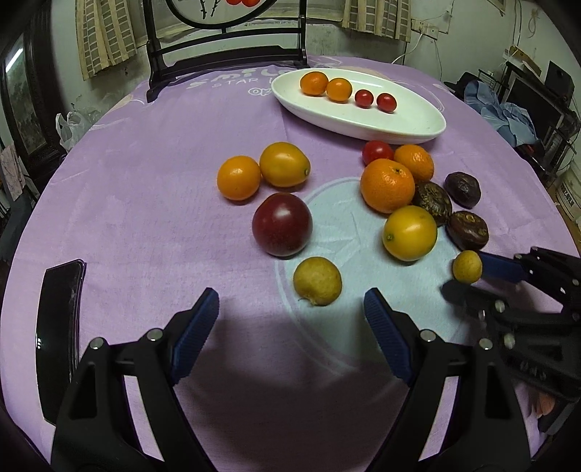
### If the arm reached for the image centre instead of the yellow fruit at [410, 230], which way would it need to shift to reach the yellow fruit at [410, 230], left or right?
right

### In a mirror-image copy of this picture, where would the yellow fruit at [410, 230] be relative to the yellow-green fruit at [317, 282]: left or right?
left

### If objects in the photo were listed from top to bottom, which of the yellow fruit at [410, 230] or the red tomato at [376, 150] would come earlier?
the red tomato

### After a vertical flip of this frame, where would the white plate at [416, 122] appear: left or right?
right

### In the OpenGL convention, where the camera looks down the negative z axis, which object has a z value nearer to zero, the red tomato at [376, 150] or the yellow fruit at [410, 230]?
the yellow fruit

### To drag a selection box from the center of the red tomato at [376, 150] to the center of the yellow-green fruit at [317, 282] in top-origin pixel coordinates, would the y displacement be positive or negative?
positive

